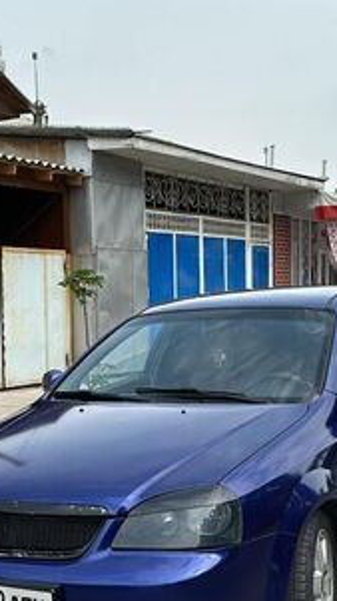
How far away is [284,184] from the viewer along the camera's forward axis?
20.4 meters

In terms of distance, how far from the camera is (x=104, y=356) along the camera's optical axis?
5.12 metres

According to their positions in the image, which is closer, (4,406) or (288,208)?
(4,406)

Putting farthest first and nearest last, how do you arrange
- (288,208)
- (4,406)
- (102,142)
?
(288,208) > (102,142) > (4,406)

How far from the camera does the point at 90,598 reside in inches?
128

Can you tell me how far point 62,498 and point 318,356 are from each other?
5.19 ft

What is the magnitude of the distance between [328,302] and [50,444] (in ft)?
5.64

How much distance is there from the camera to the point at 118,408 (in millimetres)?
4342

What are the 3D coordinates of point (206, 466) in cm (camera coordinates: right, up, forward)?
(13, -58, 352)

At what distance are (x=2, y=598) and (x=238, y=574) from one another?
797mm

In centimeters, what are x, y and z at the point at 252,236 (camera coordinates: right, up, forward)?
(170, 129, 2077)

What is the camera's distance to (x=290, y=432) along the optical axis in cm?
387

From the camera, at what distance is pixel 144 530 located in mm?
3328

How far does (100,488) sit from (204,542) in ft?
1.32

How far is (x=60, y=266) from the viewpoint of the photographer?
49.3ft

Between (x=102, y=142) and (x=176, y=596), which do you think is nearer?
(x=176, y=596)

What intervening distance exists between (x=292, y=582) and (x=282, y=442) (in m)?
0.51

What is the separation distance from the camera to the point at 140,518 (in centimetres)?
334

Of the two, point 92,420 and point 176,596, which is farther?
point 92,420

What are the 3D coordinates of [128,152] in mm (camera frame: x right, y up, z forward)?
(-600, 2211, 15395)

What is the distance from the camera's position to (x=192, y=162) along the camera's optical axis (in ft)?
54.9

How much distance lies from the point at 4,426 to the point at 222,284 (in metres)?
15.4

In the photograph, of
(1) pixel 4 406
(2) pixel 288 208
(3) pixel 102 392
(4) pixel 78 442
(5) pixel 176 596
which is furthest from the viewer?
(2) pixel 288 208
